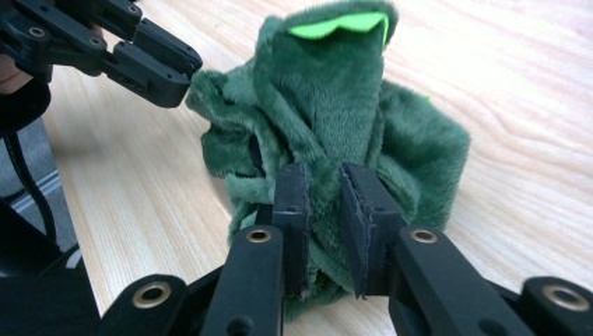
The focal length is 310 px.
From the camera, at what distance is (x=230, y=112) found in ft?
0.479

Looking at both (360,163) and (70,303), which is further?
(70,303)

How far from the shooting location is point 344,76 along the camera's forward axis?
112mm

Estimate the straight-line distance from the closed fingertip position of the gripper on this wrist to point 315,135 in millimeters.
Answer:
19

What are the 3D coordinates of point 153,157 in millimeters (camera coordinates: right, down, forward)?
(-111, -8, 236)

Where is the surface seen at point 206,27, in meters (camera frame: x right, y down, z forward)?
(-0.099, -0.155, 0.335)

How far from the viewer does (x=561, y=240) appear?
0.144 meters

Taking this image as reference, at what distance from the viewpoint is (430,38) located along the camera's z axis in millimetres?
246

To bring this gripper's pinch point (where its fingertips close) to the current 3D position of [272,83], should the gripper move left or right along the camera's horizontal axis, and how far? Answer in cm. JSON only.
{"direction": "left", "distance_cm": 1.9}

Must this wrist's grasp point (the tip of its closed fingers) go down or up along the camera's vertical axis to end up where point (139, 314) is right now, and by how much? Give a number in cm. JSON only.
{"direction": "down", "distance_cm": 1.7}

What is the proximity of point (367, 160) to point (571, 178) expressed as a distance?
0.128m

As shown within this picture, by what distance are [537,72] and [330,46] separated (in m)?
0.173

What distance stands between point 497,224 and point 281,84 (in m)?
0.129

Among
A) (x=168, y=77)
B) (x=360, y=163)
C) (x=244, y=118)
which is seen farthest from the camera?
(x=168, y=77)

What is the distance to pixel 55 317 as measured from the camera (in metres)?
0.188

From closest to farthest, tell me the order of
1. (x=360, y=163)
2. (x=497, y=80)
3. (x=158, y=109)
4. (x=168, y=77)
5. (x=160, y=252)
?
(x=360, y=163) < (x=168, y=77) < (x=160, y=252) < (x=497, y=80) < (x=158, y=109)

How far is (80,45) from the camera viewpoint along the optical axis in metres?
0.148

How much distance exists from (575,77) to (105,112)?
0.370 meters

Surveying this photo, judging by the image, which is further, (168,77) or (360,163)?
(168,77)

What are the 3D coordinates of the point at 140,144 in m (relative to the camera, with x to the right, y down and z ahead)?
(-0.127, -0.019, 0.248)

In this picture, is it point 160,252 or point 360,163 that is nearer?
point 360,163

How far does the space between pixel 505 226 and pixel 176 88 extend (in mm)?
189

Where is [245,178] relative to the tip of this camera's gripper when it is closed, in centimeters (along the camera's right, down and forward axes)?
(-3.3, -0.1, 3.2)

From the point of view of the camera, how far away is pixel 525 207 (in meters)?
0.156

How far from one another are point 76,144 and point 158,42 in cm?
15.3

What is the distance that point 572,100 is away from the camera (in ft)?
0.610

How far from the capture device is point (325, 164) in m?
0.107
